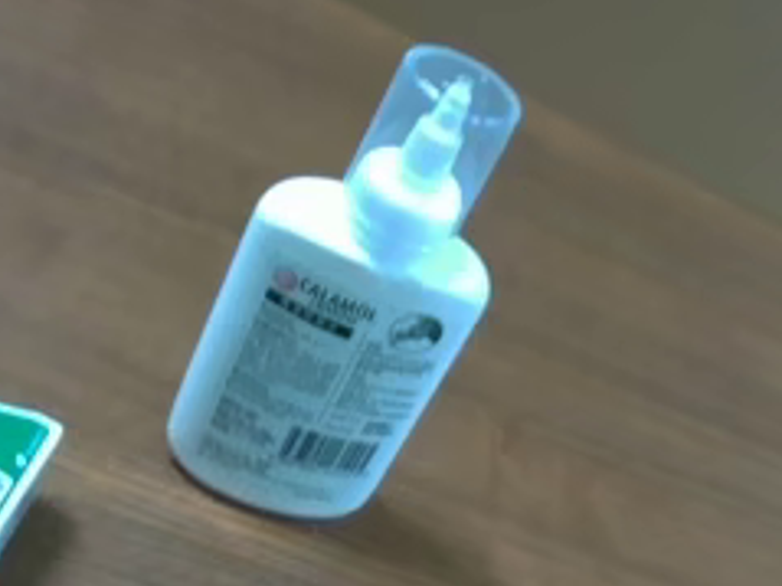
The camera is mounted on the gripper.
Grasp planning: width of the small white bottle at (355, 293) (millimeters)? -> 61 millimeters
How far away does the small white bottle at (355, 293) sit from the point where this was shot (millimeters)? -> 259 millimeters
